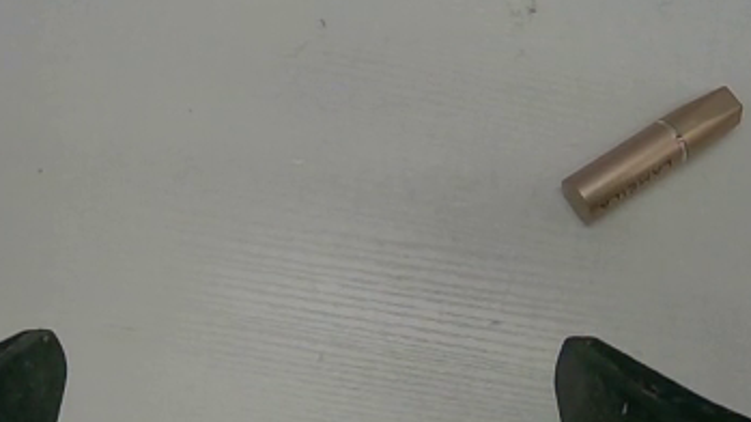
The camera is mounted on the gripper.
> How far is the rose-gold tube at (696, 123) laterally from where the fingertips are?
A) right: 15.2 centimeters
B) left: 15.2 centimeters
A)
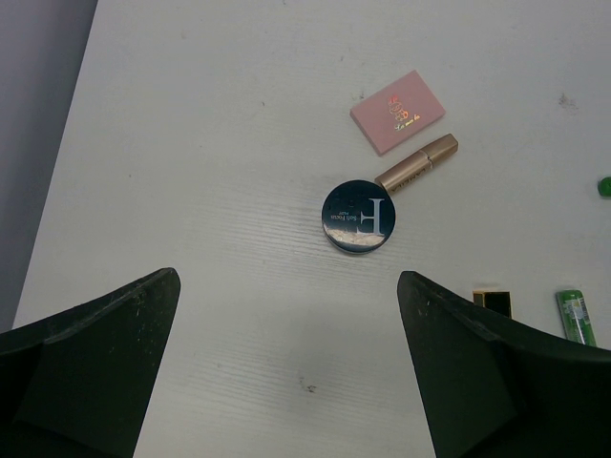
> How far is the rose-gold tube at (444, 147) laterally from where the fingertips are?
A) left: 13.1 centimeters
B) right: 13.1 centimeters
B)
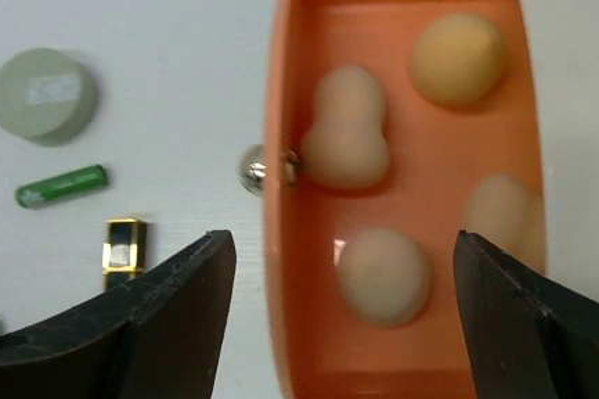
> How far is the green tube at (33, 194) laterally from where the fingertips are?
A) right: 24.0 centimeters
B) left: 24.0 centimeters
B)
